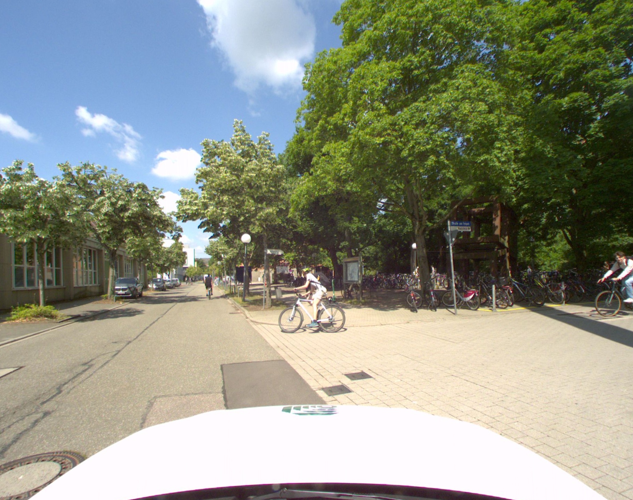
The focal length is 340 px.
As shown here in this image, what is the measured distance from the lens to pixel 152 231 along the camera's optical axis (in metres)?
22.4

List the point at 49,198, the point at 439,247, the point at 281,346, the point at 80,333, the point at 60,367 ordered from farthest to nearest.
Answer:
the point at 439,247, the point at 49,198, the point at 80,333, the point at 281,346, the point at 60,367

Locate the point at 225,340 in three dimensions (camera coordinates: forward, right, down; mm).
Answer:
(7927, -2215, 2155)

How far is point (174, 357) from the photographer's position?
20.4ft

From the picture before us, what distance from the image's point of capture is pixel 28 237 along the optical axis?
34.8ft

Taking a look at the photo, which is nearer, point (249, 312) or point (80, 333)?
point (80, 333)

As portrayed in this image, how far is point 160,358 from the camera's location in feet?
20.3

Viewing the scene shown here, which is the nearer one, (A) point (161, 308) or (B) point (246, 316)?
(B) point (246, 316)

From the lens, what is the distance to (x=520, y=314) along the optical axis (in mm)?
9943

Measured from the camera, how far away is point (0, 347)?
770cm

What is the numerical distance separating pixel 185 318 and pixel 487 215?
57.6 feet

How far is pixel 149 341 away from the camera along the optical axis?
25.5 ft

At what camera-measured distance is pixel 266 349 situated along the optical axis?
7088 millimetres

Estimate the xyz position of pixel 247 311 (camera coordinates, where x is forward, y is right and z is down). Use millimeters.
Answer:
(13768, -2902, 2538)

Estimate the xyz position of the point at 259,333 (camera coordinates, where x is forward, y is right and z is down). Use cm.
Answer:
(891, -156, 222)

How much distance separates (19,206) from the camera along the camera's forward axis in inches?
449

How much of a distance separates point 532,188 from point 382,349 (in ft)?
31.8

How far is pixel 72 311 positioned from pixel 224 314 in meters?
8.28

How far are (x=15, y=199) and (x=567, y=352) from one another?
15.7 metres

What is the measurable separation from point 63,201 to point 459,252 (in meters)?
17.3

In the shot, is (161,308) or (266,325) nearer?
(266,325)

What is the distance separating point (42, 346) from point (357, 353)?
735 centimetres

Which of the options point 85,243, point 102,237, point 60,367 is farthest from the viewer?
point 102,237
